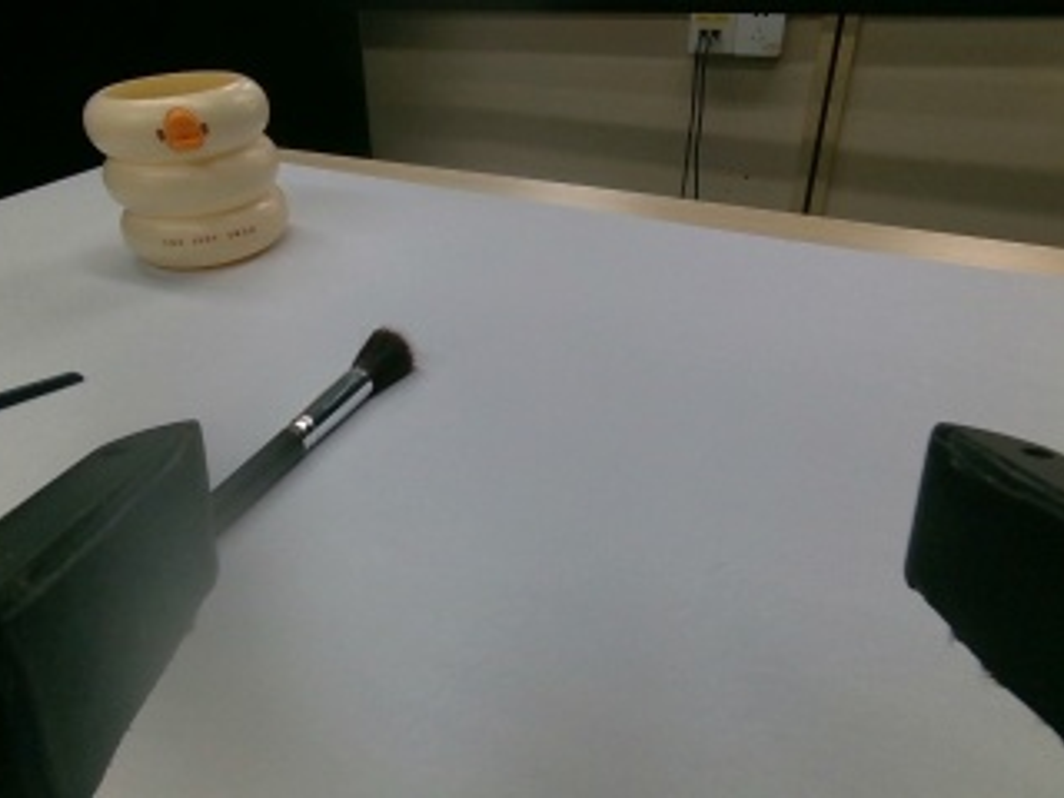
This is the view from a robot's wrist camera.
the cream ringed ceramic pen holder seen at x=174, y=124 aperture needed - 9.5cm
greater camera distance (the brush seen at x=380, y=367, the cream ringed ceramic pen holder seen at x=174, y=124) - the cream ringed ceramic pen holder
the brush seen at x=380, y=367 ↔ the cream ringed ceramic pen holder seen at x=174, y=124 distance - 19.5cm
